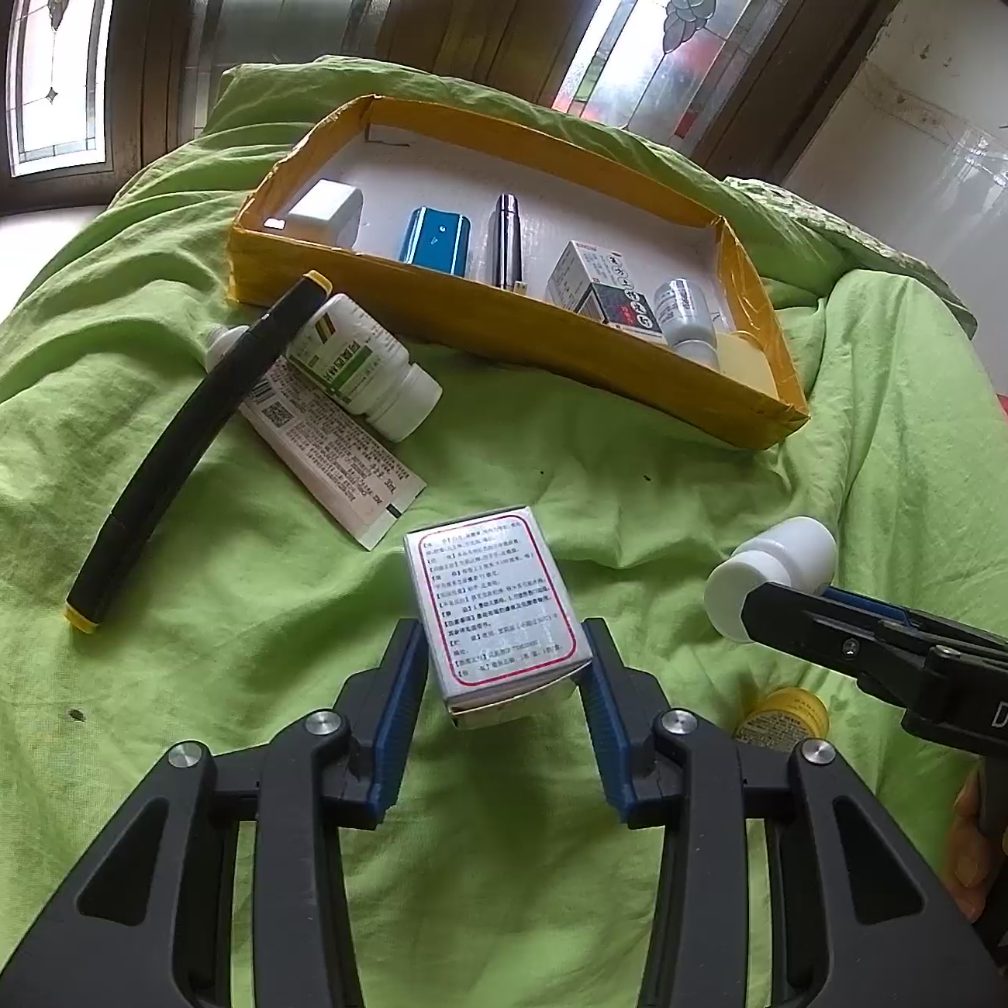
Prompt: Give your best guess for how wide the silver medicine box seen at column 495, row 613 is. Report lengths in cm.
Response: 3 centimetres.

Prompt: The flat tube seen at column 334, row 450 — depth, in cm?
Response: 16 centimetres.

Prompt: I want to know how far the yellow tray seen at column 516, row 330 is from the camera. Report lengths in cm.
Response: 20 centimetres.

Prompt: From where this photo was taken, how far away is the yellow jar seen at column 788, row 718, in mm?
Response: 148 millimetres.

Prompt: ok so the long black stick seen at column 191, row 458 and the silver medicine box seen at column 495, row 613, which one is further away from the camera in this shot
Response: The long black stick.

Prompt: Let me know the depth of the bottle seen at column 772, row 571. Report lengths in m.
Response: 0.14 metres.

